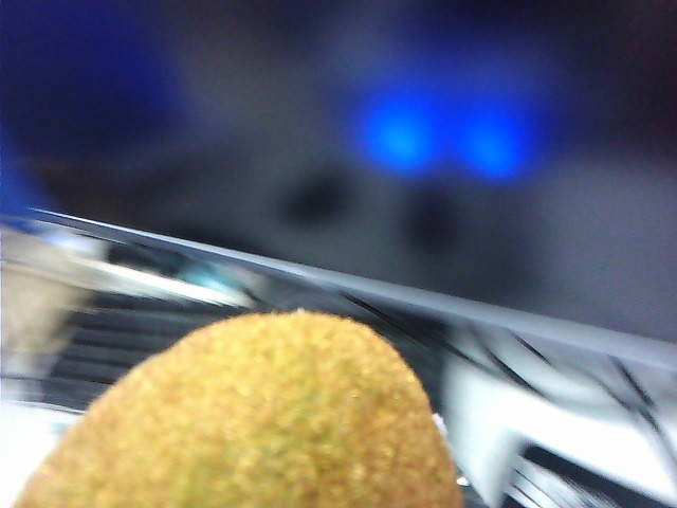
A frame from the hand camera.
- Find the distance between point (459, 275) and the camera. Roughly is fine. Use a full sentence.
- In this image, the depth of point (459, 275) is roughly 35 cm.
